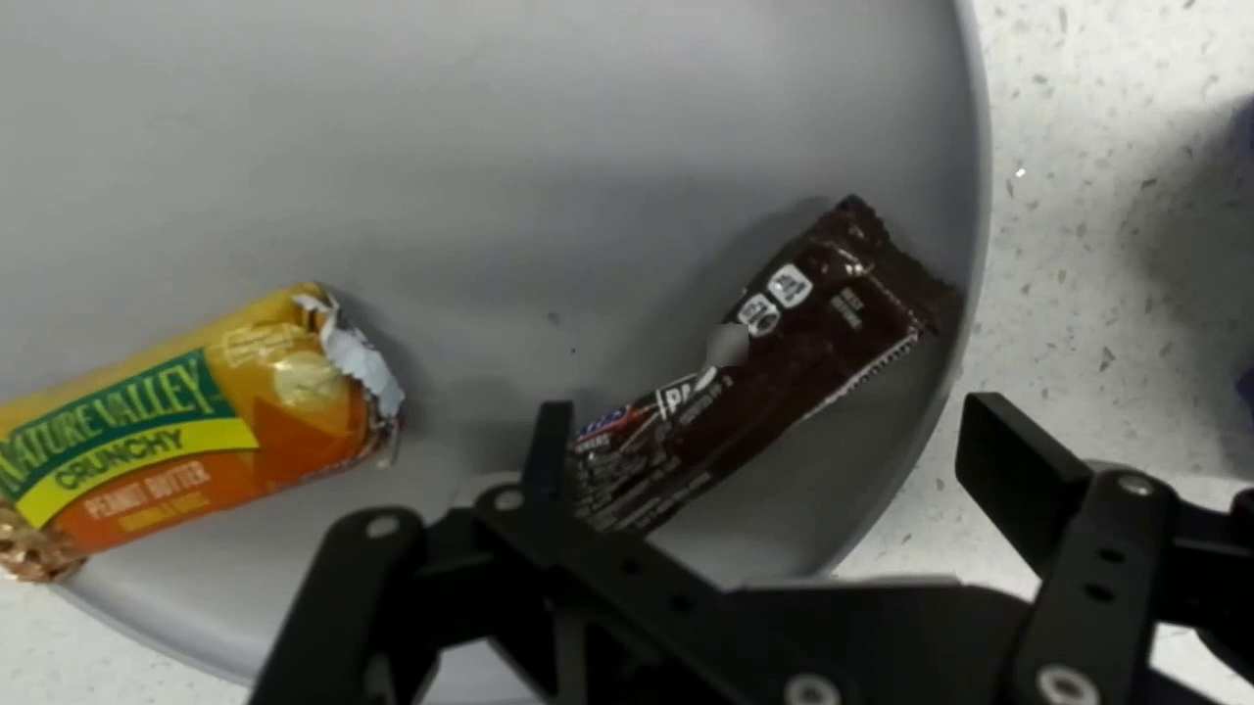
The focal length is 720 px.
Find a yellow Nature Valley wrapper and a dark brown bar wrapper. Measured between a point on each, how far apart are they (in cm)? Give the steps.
Yellow Nature Valley wrapper: at (175, 421), depth ≈ 15.5 cm
Dark brown bar wrapper: at (784, 368), depth ≈ 15.6 cm
Gap in the image plane ≈ 13.3 cm
Depth gap = 15.6 - 15.5 = 0.1 cm
Distance = √(gap in the image plane² + depth gap²) = √(13.3² + 0.1²) = 13.3 cm
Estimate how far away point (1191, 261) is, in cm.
15.8
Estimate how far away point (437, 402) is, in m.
0.181
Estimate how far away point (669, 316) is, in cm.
16.9
